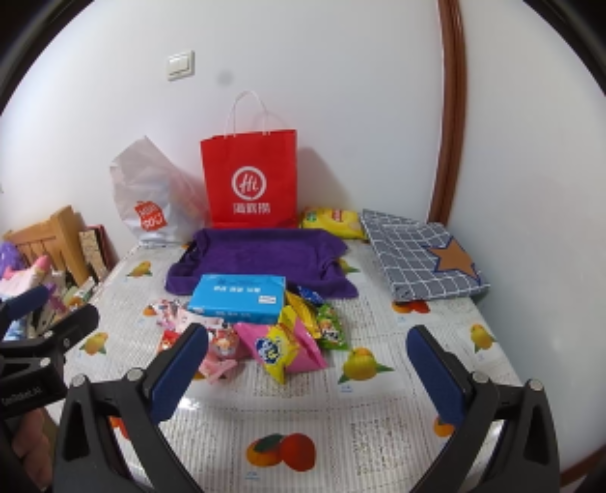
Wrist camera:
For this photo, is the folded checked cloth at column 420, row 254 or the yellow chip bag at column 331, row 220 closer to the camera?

folded checked cloth

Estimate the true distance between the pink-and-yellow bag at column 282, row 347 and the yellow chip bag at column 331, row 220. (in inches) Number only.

16.1

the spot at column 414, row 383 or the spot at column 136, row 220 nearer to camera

spot at column 414, row 383

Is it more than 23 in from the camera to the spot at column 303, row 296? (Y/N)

N.

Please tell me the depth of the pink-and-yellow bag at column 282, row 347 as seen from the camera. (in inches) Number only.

11.2

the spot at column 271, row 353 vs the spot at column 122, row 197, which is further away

spot at column 122, row 197

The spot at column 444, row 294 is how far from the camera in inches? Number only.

16.3

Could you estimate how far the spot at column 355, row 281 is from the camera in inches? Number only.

18.5

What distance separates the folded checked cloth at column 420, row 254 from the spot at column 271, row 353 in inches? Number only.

17.2

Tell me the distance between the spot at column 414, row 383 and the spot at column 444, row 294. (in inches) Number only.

8.3

